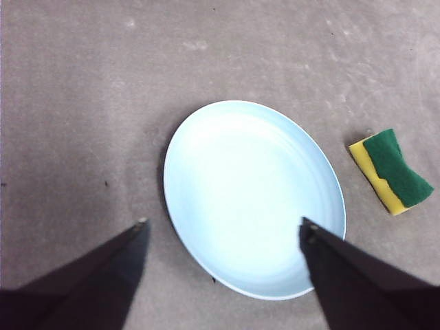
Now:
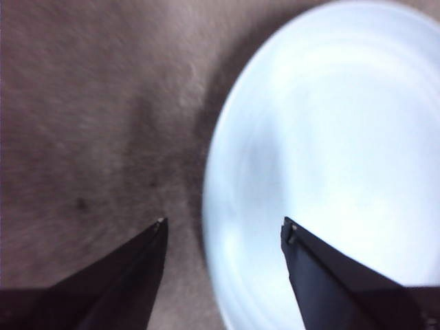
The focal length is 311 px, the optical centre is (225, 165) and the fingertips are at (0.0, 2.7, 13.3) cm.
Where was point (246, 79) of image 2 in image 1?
[182, 132]
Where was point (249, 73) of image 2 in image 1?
[183, 130]
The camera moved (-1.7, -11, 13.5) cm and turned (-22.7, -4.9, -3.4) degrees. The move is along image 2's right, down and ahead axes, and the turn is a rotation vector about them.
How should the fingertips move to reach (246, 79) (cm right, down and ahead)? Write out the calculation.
In image 1: (182, 132)
Lens distortion: small
Corrected for the turn = (182, 132) rotated by (22.7, 4.9, 3.4) degrees = (212, -7)
Parallax in y = -7 - 79 = -86 px
Pixels from centre = -7 - 165 = -172 px
Depth = (focal length · move down - pixels from centre · move ahead) / parallax = (311 · (-11) - (-172) · 13.5) / (-86) = (-3421 - (-2322)) / (-86) = -1099 / (-86) = 12.8 cm
Right of the camera = (x - centre x) · depth / focal length = (246 - 225) · 12.8 / 311 = 0.9 cm
Down from the camera = (y - centre y) · depth / focal length = (79 - 165) · 12.8 / 311 = -3.5 cm
Offset = (right, down, depth) - fingertips = (0.9, -3.5, 12.8) - (0.0, 2.7, 13.3) = (0.9, -6.2, -0.5) cm
Would closing now pinch that exact spot? no
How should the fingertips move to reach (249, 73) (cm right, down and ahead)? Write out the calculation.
In image 1: (183, 130)
Lens distortion: small
Corrected for the turn = (183, 130) rotated by (22.7, 4.9, 3.4) degrees = (213, -9)
Parallax in y = -9 - 73 = -82 px
Pixels from centre = -9 - 165 = -174 px
Depth = (focal length · move down - pixels from centre · move ahead) / parallax = (311 · (-11) - (-174) · 13.5) / (-82) = (-3421 - (-2349)) / (-82) = -1072 / (-82) = 13.1 cm
Right of the camera = (x - centre x) · depth / focal length = (249 - 225) · 13.1 / 311 = 1.0 cm
Down from the camera = (y - centre y) · depth / focal length = (73 - 165) · 13.1 / 311 = -3.9 cm
Offset = (right, down, depth) - fingertips = (1.0, -3.9, 13.1) - (0.0, 2.7, 13.3) = (1.0, -6.6, -0.2) cm
Would closing now pinch that exact spot? no
